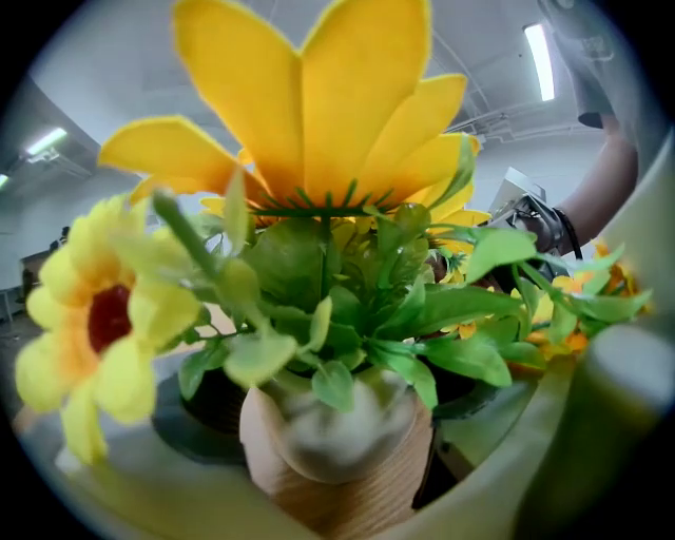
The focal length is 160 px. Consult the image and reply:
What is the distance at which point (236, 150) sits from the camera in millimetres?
2294
